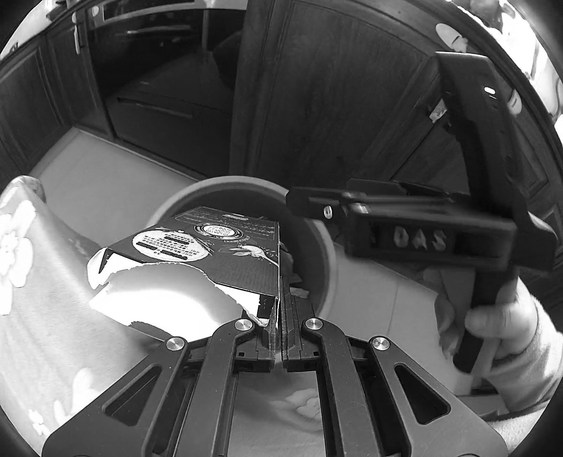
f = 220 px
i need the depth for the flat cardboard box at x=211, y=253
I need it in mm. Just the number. 129
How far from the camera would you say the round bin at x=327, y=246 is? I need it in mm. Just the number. 253
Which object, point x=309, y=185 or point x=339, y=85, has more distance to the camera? point x=309, y=185
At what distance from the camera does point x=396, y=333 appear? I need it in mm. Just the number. 633
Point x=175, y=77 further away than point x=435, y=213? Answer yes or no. Yes
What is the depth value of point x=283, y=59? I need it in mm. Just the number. 284
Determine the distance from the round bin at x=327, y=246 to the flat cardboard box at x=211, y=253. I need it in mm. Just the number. 160
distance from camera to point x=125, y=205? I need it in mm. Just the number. 672
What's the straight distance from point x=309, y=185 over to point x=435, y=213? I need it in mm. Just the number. 470
